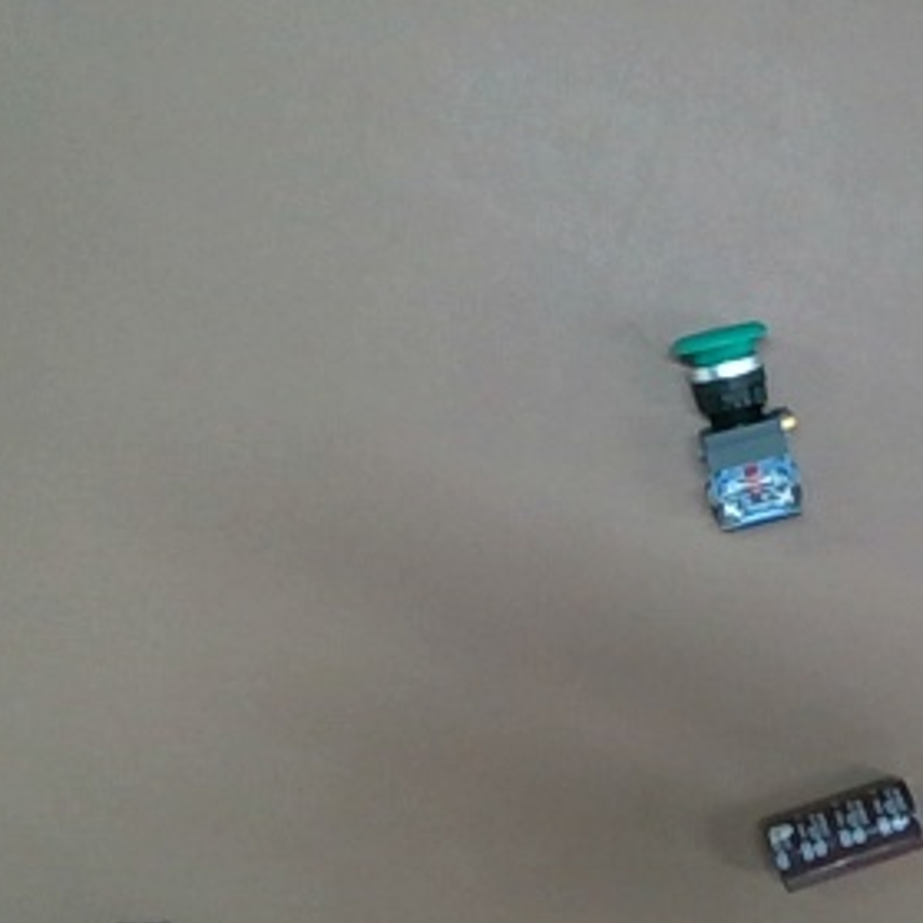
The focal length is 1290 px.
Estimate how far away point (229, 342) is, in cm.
53.0
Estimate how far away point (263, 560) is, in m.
0.539
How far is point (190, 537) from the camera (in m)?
0.539
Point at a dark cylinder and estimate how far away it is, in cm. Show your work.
Position in the image: (845, 838)
Endpoints: (770, 854), (915, 808)
Size in the image = √((915 − 770)² + (854 − 808)²) = 152 px
True size ≈ 6.2 cm
Distance from the camera = focal length × true size ÷ size in the image = 1290 × 6.2 ÷ 152 = 52.6 cm
